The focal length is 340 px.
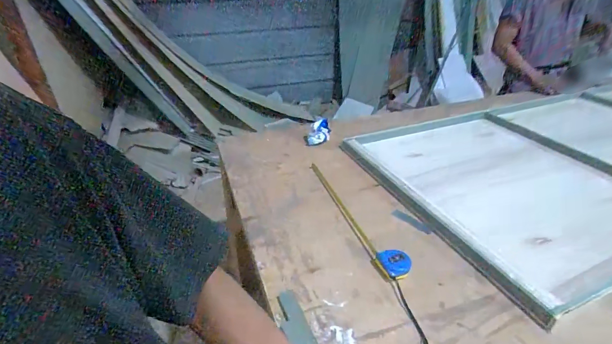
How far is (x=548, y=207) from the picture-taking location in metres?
0.976

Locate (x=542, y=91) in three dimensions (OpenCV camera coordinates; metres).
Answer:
(1.124, -0.384, 1.590)

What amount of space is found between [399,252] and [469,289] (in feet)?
0.515

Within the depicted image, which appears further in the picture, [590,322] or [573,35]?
[573,35]

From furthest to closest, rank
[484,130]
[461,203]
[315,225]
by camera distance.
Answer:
[484,130]
[461,203]
[315,225]

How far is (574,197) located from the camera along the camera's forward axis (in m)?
0.993

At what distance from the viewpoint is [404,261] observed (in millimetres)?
723

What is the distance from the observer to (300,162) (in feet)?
3.784

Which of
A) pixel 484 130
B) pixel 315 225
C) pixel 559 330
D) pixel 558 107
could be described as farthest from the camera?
pixel 558 107

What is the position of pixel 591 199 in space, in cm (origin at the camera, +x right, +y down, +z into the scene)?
(84.4, 8.1, 99.1)

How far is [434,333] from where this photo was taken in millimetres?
616

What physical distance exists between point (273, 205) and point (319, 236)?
0.191m

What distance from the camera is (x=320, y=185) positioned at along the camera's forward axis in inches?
41.14

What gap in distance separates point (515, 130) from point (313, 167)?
838 mm

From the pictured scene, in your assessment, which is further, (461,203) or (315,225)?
(461,203)

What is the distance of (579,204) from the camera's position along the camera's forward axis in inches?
38.46

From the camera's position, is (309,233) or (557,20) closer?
(309,233)

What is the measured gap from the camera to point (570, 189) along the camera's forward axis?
1009 millimetres

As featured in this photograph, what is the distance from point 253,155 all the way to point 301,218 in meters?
0.436

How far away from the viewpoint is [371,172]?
3.487 ft

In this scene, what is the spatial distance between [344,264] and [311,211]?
0.214m

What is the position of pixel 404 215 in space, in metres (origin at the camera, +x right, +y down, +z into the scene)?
(0.258, 0.115, 0.880)

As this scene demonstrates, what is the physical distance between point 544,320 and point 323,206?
0.543 meters
